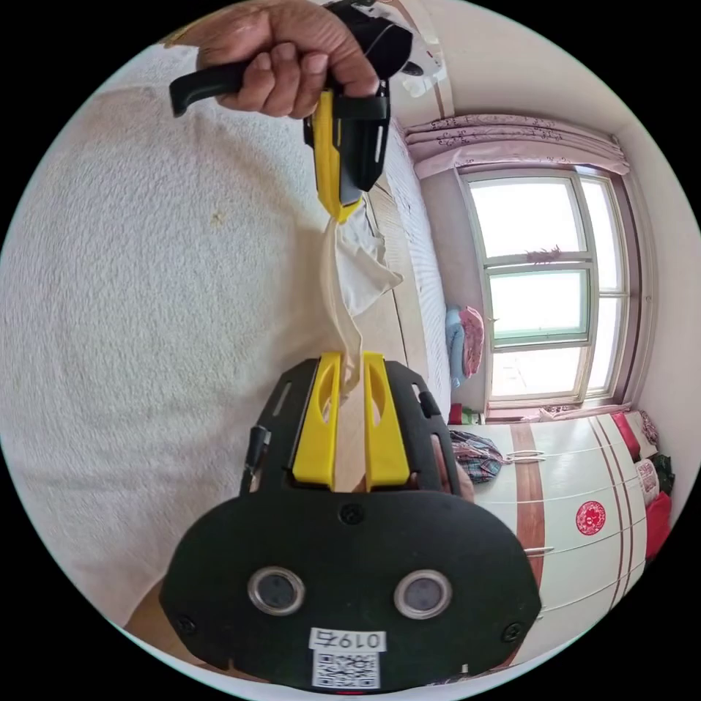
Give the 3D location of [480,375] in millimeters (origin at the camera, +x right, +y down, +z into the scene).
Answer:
(1738, 325, 2430)

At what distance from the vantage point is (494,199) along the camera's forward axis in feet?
5.410

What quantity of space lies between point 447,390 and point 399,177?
1627 mm

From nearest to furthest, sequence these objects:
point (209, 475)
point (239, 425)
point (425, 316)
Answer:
point (209, 475), point (239, 425), point (425, 316)

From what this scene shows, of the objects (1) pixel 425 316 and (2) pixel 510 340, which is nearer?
(1) pixel 425 316

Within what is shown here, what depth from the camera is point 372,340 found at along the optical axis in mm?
374

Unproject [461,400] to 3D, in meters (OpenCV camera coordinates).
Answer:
(1.596, 0.705, 2.647)

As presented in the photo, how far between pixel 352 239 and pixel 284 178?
158 mm

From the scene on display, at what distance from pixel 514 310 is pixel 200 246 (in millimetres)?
3051

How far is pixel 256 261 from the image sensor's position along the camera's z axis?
6.43 inches

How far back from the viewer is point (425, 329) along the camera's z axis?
0.954 m

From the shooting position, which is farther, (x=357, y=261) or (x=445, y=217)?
(x=445, y=217)

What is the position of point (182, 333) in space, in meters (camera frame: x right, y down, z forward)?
(-0.110, -0.012, 0.108)

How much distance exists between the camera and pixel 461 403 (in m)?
2.651

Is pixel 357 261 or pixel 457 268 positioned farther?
pixel 457 268

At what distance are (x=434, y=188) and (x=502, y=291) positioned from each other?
1.471 metres

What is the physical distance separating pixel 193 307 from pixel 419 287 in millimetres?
992

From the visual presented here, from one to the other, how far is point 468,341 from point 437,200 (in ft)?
5.117

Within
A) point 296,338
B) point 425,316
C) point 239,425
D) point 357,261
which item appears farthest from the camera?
point 425,316

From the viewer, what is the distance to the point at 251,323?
0.158 metres

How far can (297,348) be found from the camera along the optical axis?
0.202 meters

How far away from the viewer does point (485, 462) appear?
161.7cm

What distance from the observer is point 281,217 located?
186mm
